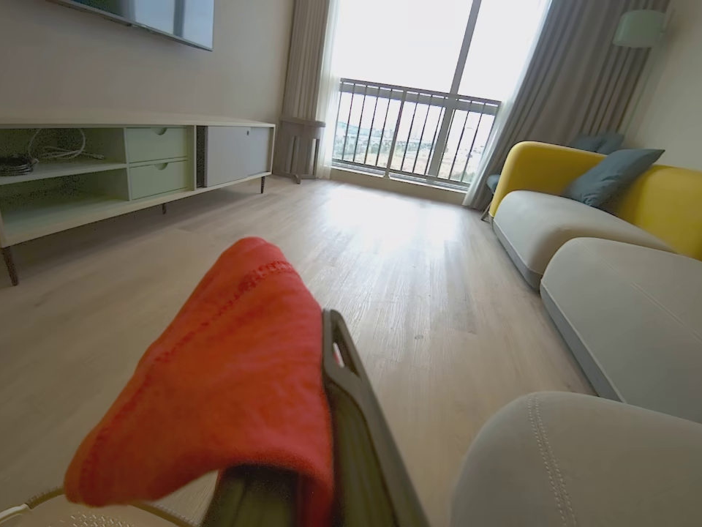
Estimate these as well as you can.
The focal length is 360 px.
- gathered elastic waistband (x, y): no gathered elastic waistband visible
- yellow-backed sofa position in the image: <651, 219>
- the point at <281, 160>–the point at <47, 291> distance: 2.57 m
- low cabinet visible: yes
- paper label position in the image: not in this picture
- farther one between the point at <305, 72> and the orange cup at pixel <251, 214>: no orange cup in this image
